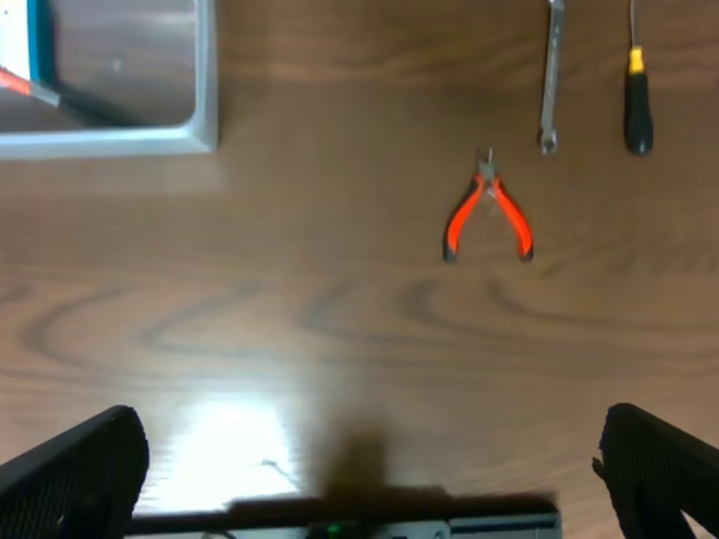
Operator: Where along the depth axis is the point at (713,68), counting from the camera (m)?
Robot: around 0.459 m
Operator: How far is the point at (30,327) from where the picture was taken (m)?
Robot: around 0.420 m
Operator: Depth estimate for the point at (177,122), please. I need it in m.
Robot: around 0.430 m
Operator: The point at (417,479) — depth (m)?
Robot: around 0.438 m
